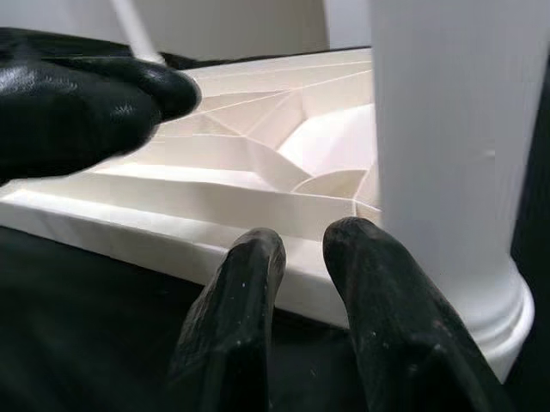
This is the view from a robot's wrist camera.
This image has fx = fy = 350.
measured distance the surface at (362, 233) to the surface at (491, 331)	69 mm
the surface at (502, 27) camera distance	75 mm
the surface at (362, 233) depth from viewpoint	84 mm
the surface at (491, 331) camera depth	114 mm
